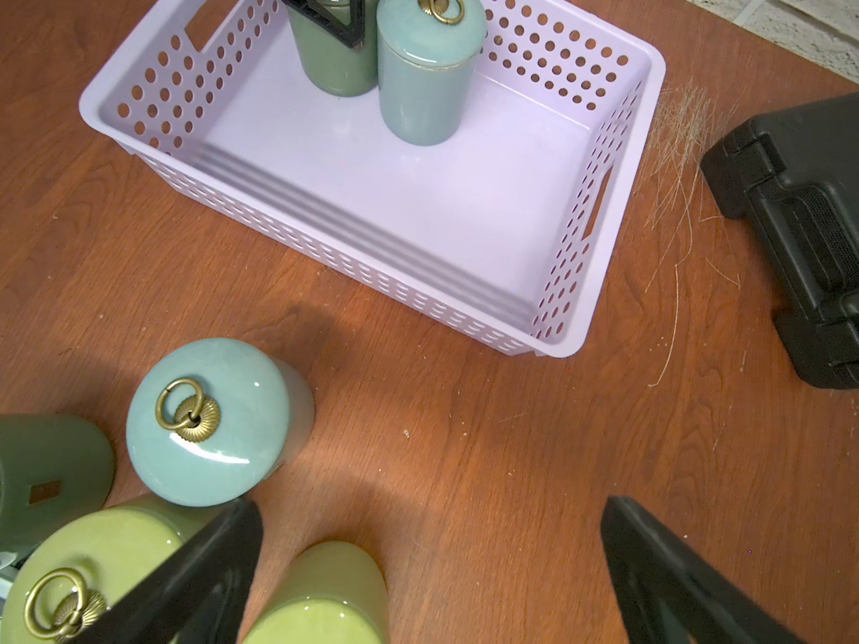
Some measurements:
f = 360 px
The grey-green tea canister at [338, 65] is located 32.4 centimeters from the end effector's fingertips.
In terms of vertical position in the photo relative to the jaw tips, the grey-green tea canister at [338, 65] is further up.
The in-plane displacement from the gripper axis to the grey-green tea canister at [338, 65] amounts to 8.1 centimeters to the left and 12.7 centimeters up.
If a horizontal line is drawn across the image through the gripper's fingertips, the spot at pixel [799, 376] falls above it.
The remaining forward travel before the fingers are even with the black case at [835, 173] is 26.1 centimeters.
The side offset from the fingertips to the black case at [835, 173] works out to 33.5 centimeters to the right.
